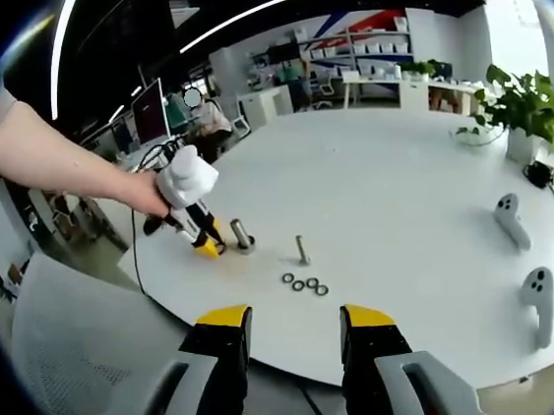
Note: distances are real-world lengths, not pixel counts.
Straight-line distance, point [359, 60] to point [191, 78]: 419.6 centimeters.
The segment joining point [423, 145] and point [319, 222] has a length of 47.7 centimeters.
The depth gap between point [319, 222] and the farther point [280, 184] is 15.1 centimeters.
